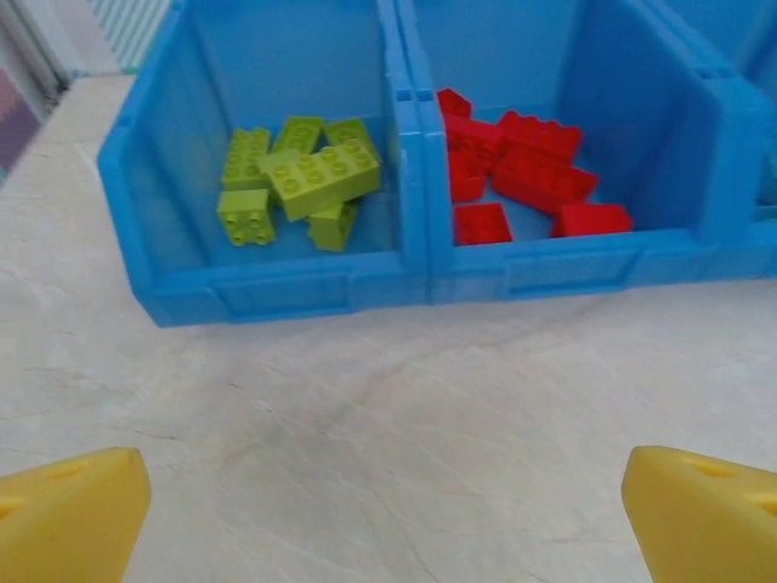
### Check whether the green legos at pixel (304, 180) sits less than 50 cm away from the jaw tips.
Yes

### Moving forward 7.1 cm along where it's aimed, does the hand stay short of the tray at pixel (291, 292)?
Yes

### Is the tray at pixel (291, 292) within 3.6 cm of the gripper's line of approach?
No

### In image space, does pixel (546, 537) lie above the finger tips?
No

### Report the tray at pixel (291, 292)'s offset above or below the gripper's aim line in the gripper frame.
Down: 3.9 cm

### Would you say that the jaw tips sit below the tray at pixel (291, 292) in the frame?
Yes

